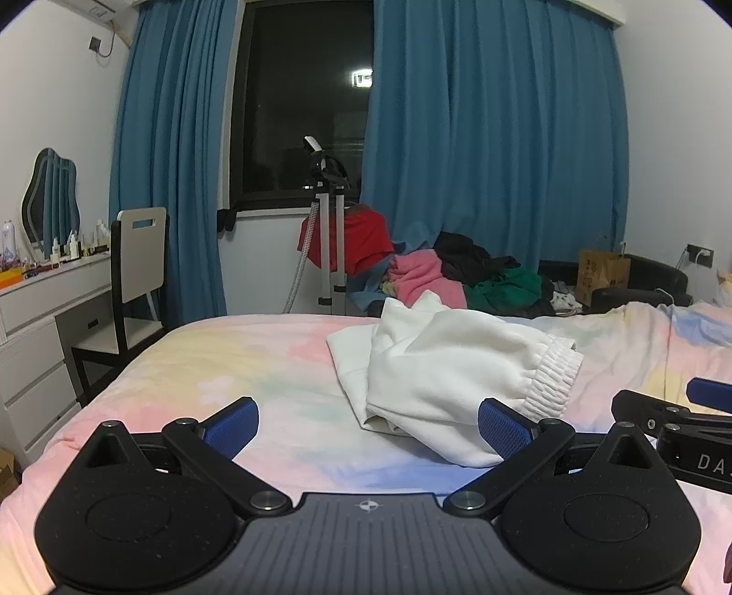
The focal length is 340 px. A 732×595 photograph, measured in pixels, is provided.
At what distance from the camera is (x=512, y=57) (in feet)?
4.381

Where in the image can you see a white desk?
(41,293)

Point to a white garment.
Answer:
(449, 366)

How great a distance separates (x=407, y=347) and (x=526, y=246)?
1612 mm

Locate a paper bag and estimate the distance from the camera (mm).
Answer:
(600, 275), 1409 mm

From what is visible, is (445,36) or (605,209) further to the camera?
(605,209)

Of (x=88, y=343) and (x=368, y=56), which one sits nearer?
(x=88, y=343)

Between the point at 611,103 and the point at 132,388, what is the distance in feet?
8.341

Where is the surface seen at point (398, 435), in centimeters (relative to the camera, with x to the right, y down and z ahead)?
(3.9, 14.2, 41.8)

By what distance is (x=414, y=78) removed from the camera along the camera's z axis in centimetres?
142.3

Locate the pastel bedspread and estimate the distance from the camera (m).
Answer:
(256, 366), 0.602 m

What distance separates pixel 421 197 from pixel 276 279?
0.912 m

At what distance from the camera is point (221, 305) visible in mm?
1851

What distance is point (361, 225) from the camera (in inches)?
55.81

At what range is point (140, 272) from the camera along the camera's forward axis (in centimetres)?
120.1

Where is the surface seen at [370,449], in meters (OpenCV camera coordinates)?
(0.004, 0.152, 0.394)

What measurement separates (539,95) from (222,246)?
2000mm

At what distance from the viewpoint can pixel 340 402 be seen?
0.486 metres

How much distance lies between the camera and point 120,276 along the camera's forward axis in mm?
1073

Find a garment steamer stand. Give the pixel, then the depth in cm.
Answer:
(325, 241), 126.9 cm

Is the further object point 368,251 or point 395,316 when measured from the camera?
point 368,251

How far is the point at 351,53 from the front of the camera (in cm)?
150.3
